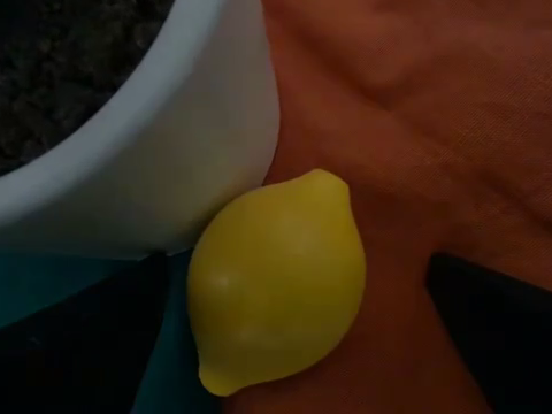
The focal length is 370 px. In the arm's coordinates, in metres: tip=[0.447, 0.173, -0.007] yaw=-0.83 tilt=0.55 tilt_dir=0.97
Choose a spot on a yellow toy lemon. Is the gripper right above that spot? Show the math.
Yellow toy lemon: at (277, 281)
Going straight down, the gripper lands at: (302, 275)
Error right in the picture: about -0.003 m
Error up in the picture: about -0.002 m
Picture right, in the arm's axes = (cos(yaw), sin(yaw)) = (cos(-0.83), sin(-0.83)) = (0.675, -0.738)
Picture up, in the arm's axes = (-sin(yaw), cos(yaw)) = (0.738, 0.675)
Move = error right * picture right + error up * picture up = -0.003 * (0.675, -0.738) + (-0.002) * (0.738, 0.675) = (-0.004, 0.001) m
Goal = tip + move = (0.447, 0.173) + (-0.004, 0.001) = (0.443, 0.174) m
Length of the move = sqrt((-0.004)^2 + 0.001^2) = 0.004 m
Lined up (within 0.02 m)? 0.004 < 0.02, so yes
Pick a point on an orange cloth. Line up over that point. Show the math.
Orange cloth: at (458, 99)
Going straight down, the gripper lands at: (302, 275)
Error right in the picture: about 0.042 m
Error up in the picture: about 0.044 m
Picture right, in the arm's axes = (cos(yaw), sin(yaw)) = (cos(-0.83), sin(-0.83)) = (0.675, -0.738)
Picture up, in the arm's axes = (-sin(yaw), cos(yaw)) = (0.738, 0.675)
Move = error right * picture right + error up * picture up = 0.042 * (0.675, -0.738) + 0.044 * (0.738, 0.675) = (0.061, -0.001) m
Goal = tip + move = (0.447, 0.173) + (0.061, -0.001) = (0.508, 0.172) m
Length of the move = sqrt(0.061^2 + (-0.001)^2) = 0.061 m
Lined up already (within 0.02 m)? 0.061 >= 0.02, so no
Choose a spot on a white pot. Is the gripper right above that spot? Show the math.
White pot: at (119, 196)
Going straight down, the gripper lands at: (302, 275)
Error right in the picture: about -0.026 m
Error up in the picture: about 0.012 m
Picture right, in the arm's axes = (cos(yaw), sin(yaw)) = (cos(-0.83), sin(-0.83)) = (0.675, -0.738)
Picture up, in the arm's axes = (-sin(yaw), cos(yaw)) = (0.738, 0.675)
Move = error right * picture right + error up * picture up = -0.026 * (0.675, -0.738) + 0.012 * (0.738, 0.675) = (-0.009, 0.027) m
Goal = tip + move = (0.447, 0.173) + (-0.009, 0.027) = (0.438, 0.200) m
Length of the move = sqrt((-0.009)^2 + 0.027^2) = 0.028 m
Lined up (within 0.02 m)? 0.028 >= 0.02, so no
